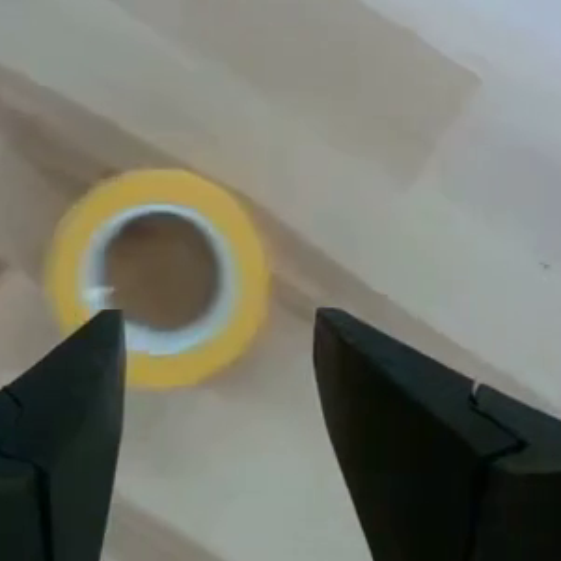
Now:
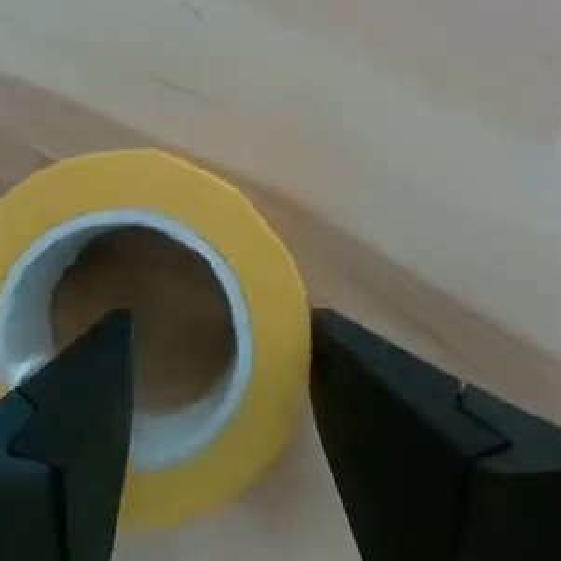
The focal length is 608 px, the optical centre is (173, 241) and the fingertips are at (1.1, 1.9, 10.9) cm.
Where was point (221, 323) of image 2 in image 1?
[211, 278]
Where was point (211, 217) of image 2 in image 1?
[219, 211]
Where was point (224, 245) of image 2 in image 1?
[226, 228]
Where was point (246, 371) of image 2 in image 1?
[232, 302]
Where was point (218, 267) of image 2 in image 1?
[217, 240]
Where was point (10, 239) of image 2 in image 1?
[99, 216]
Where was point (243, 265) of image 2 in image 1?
[235, 240]
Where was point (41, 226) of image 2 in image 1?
[120, 209]
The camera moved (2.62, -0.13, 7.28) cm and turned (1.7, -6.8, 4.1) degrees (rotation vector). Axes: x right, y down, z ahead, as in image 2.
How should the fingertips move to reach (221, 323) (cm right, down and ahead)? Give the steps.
In image 1: (211, 278)
Lens distortion: small
Corrected for the turn = (211, 278) rotated by (-1.7, 6.8, -4.1) degrees = (288, 291)
Disparity in x = 288 - 221 = 67 px
Pixels from centre = 288 - 173 = 115 px
Depth = (focal length · move right - pixels from centre · move ahead) / disparity = (608 · 2.62 - 115 · 7.28) / 67 = (1592.96 - 837.2) / 67 = 755.76 / 67 = 11.3 cm
Right of the camera = (x - centre x) · depth / focal length = (221 - 173) · 11.3 / 608 = 0.9 cm
Down from the camera = (y - centre y) · depth / focal length = (323 - 241) · 11.3 / 608 = 1.5 cm
From the fingertips = (right, down, depth) - fingertips = (0.9, 1.5, 11.3) - (1.1, 1.9, 10.9) = (-0.2, -0.4, 0.4) cm
Is that point where the fingertips would close? yes
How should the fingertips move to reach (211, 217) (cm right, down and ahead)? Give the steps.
In image 1: (219, 211)
Lens distortion: small
Corrected for the turn = (219, 211) rotated by (-1.7, 6.8, -4.1) degrees = (291, 223)
Disparity in x = 291 - 211 = 80 px
Pixels from centre = 291 - 173 = 118 px
Depth = (focal length · move right - pixels from centre · move ahead) / disparity = (608 · 2.62 - 118 · 7.28) / 80 = (1592.96 - 859.04) / 80 = 733.92 / 80 = 9.2 cm
Right of the camera = (x - centre x) · depth / focal length = (211 - 173) · 9.2 / 608 = 0.6 cm
Down from the camera = (y - centre y) · depth / focal length = (217 - 241) · 9.2 / 608 = -0.4 cm
From the fingertips = (right, down, depth) - fingertips = (0.6, -0.4, 9.2) - (1.1, 1.9, 10.9) = (-0.5, -2.3, -1.7) cm
Is that point where the fingertips would close? no
